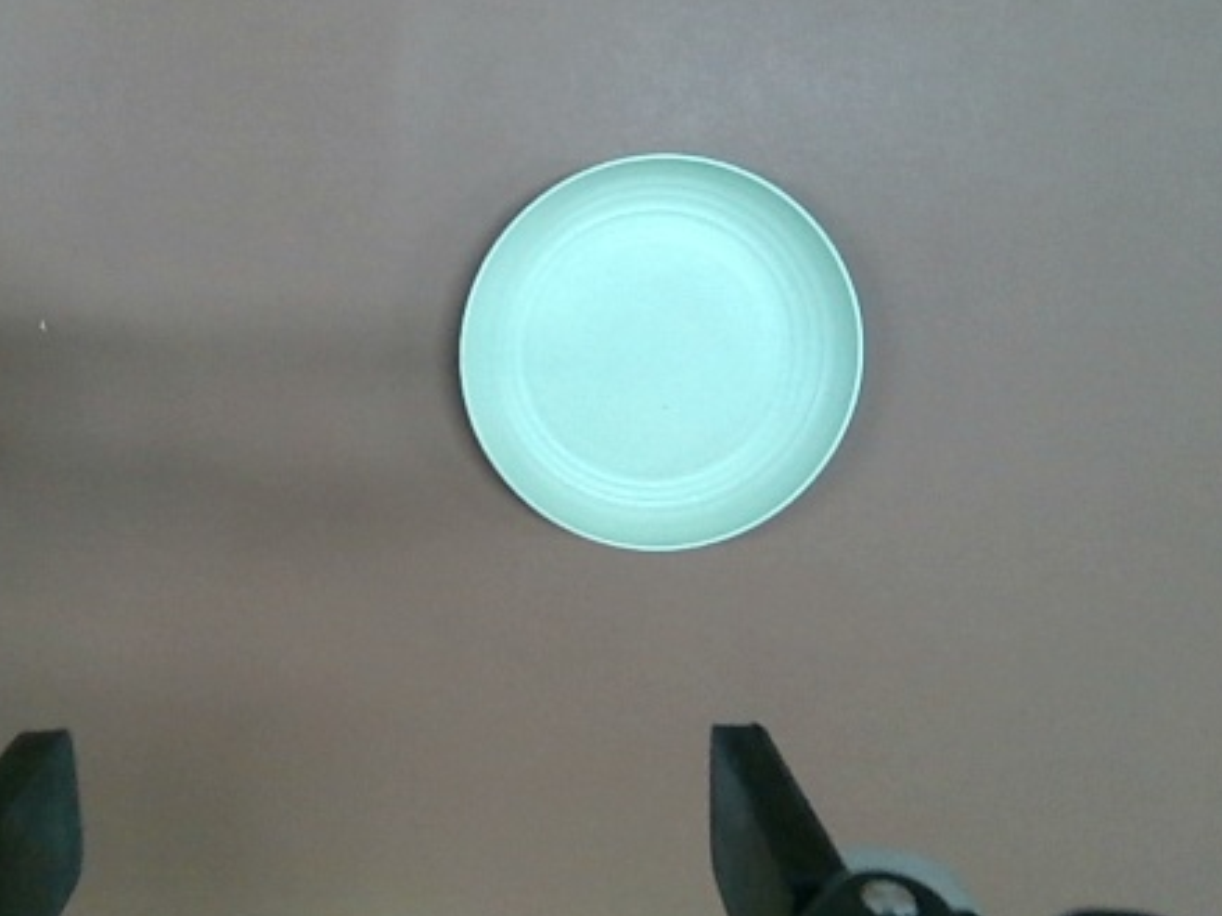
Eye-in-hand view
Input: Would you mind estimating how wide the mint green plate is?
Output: The physical width of the mint green plate comes out to 0.226 meters.
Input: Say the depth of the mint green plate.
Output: The estimated depth of the mint green plate from the camera is 0.621 meters.
